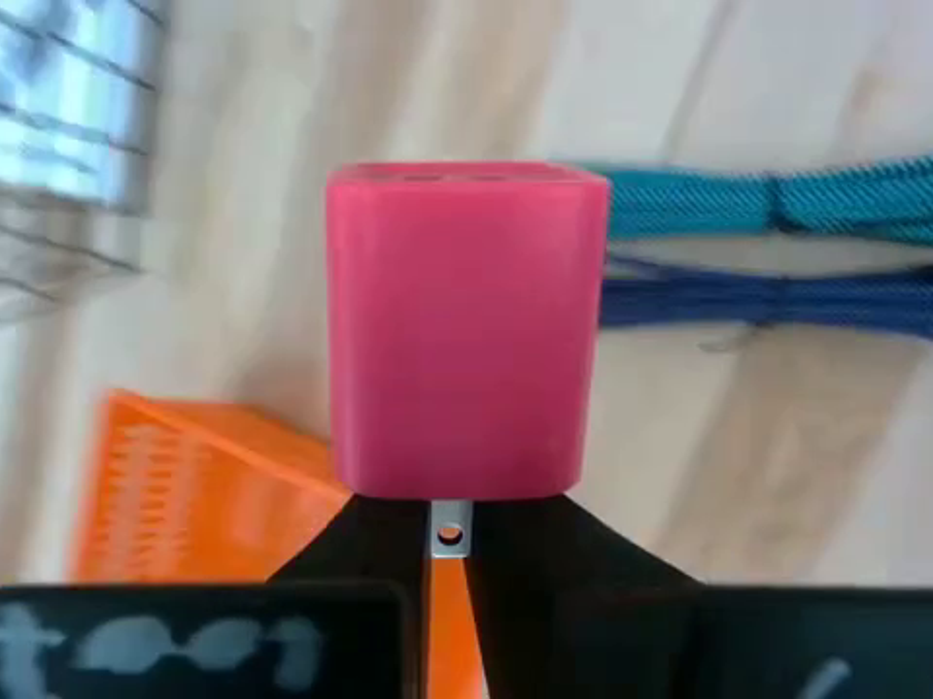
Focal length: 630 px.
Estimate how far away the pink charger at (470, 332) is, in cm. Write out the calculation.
Physical span ≈ 3.1 cm
Opposite edges: (331, 332), (595, 332)
Apparent span = 595 - 331 = 264 px
Depth = focal length * physical span / apparent span = 630 * 3.1 / 264 = 7.4 cm
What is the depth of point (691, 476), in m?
0.21
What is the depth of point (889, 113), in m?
0.18
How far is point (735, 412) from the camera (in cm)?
20.7
